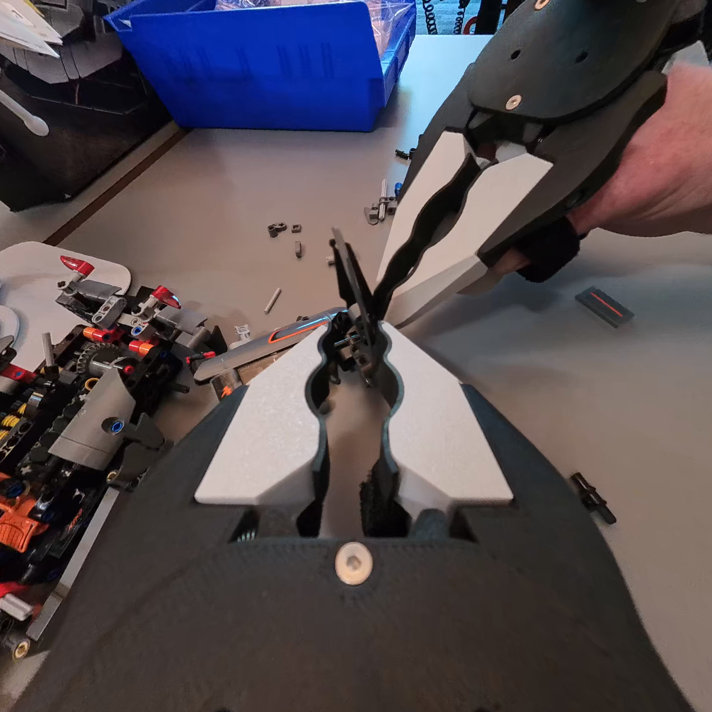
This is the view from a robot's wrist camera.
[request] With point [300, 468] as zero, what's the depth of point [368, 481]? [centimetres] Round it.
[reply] 10
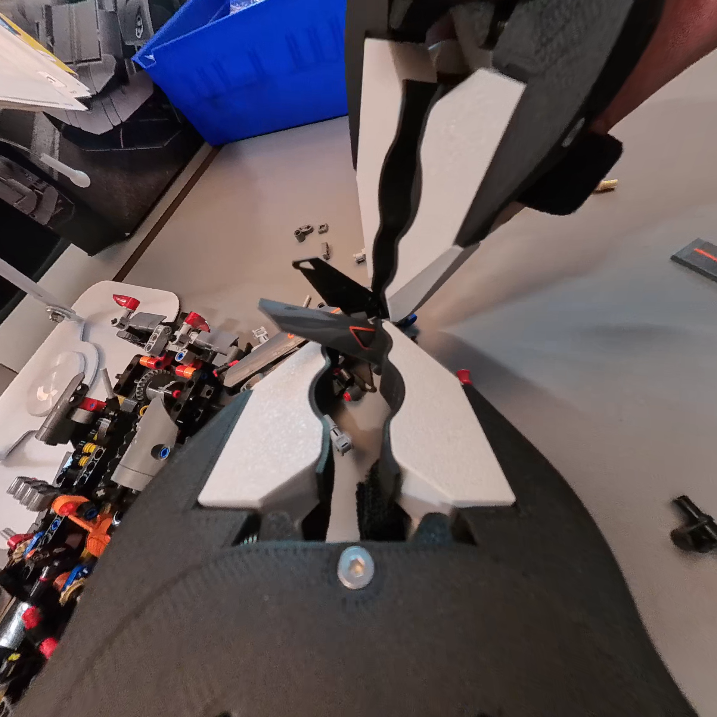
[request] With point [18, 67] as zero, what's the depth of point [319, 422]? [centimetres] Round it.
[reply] -12
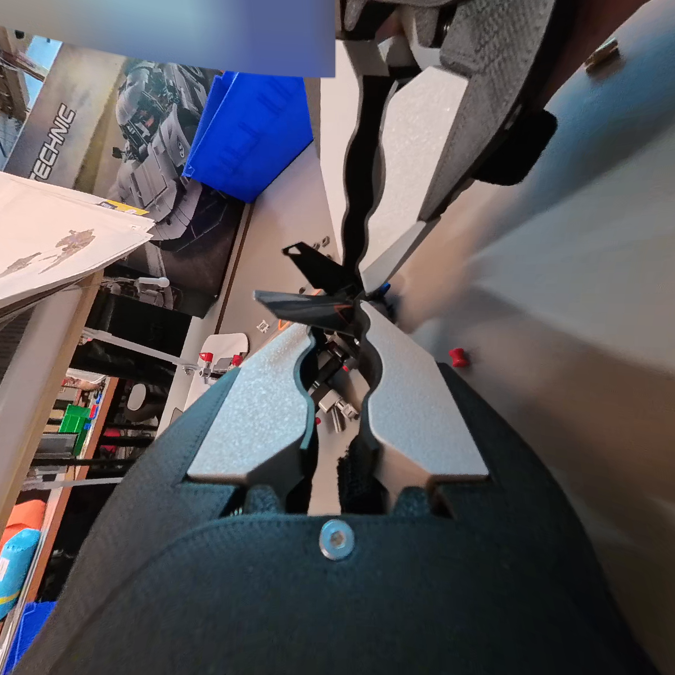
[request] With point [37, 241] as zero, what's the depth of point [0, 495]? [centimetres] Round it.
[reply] -8
